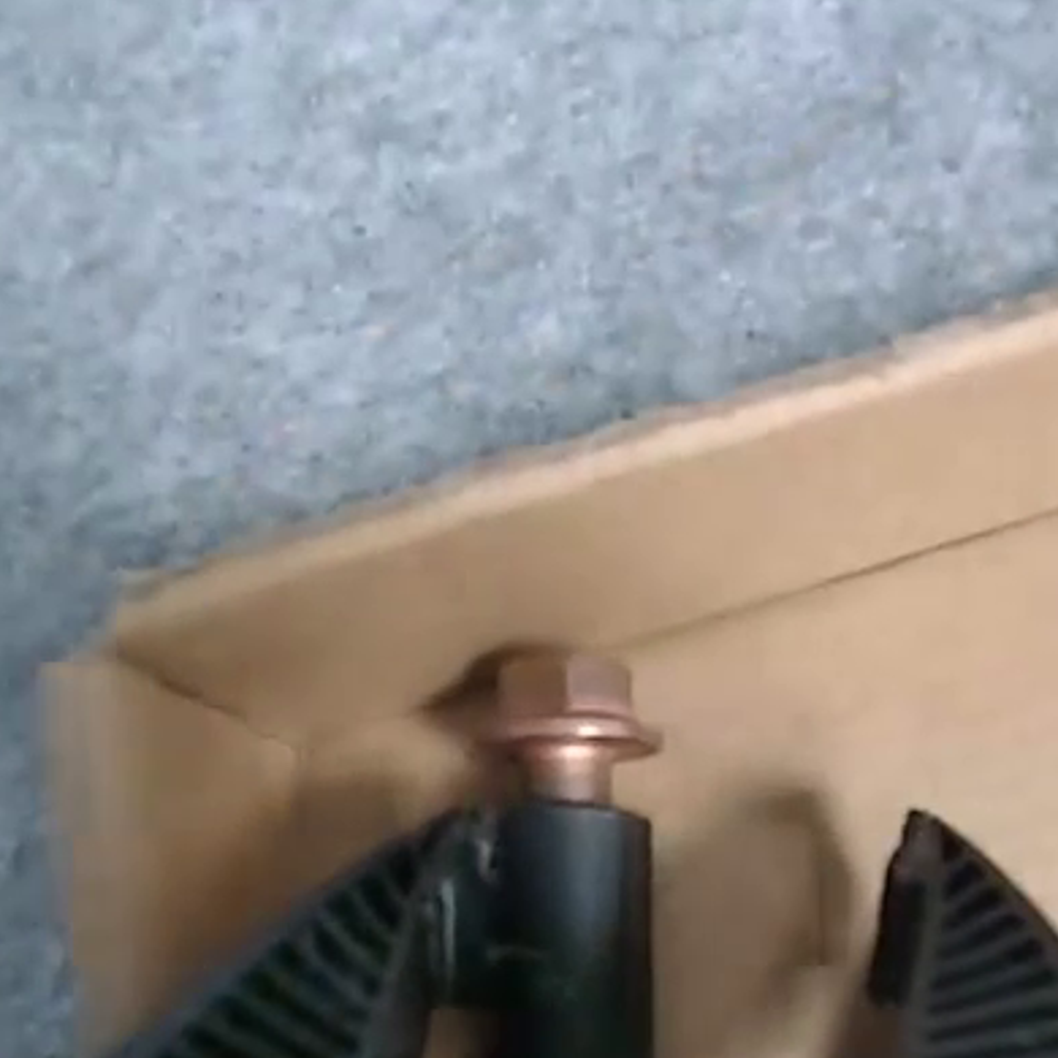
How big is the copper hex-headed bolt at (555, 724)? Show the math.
True size: about 1.7 cm
Opposite edges: (496, 718), (661, 735)
Apparent size = sqrt((661 - 496)^2 + (735 - 718)^2) = 166 px
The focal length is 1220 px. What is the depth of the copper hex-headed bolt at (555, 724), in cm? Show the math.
Depth = focal length * true size / apparent size = 1220 * 1.7 / 166 = 12.5 cm
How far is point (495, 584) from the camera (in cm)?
11.8
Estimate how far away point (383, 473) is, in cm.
15.4
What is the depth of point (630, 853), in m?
0.121
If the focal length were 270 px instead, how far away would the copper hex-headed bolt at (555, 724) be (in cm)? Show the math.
Depth = focal length * true size / apparent size = 270 * 1.7 / 166 = 2.8 cm
